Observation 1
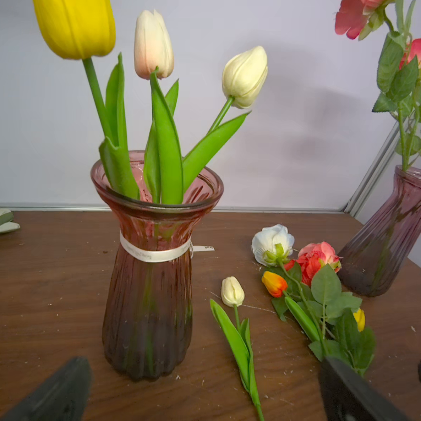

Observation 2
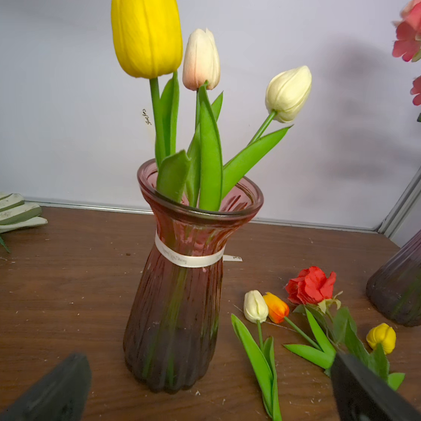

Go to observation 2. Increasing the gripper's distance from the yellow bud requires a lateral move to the left.
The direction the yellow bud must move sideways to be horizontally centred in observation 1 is right.
